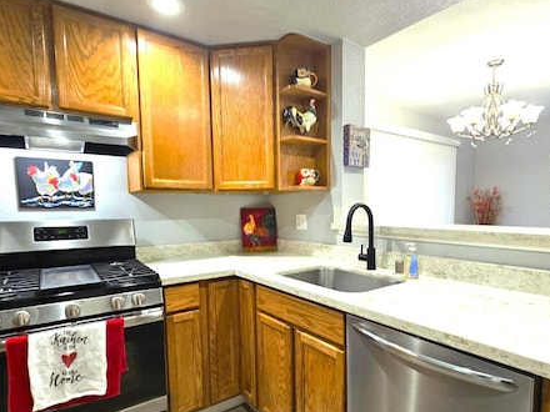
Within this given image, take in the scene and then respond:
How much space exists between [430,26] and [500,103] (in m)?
1.33

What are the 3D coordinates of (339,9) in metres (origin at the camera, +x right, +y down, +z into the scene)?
(0.34, -1.00, 1.79)

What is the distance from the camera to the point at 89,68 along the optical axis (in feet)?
6.16

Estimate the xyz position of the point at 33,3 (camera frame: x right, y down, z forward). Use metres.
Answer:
(-1.14, -0.95, 1.77)

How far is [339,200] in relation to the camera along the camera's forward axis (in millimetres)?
2134

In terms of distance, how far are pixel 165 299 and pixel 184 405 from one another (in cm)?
62

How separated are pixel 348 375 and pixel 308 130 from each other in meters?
1.52

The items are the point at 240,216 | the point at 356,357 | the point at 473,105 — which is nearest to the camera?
the point at 356,357

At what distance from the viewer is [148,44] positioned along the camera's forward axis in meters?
2.05

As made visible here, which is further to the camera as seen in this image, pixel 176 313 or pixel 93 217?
pixel 93 217

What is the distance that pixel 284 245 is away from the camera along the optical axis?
2.57m

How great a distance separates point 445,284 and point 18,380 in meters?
1.83

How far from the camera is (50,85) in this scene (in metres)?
1.78

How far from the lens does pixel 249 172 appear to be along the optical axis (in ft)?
7.21

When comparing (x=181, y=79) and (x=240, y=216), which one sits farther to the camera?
(x=240, y=216)

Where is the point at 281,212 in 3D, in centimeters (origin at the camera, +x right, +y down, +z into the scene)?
(7, 7, 261)

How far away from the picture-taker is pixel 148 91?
6.65 feet

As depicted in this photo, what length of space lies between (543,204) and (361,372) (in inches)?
185

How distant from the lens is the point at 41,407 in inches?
52.9

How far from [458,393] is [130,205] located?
6.80 feet

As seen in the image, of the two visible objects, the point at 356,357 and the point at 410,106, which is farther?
the point at 410,106

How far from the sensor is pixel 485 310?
1.06 m

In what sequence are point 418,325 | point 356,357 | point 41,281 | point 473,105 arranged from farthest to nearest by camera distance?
point 473,105 > point 41,281 > point 356,357 > point 418,325
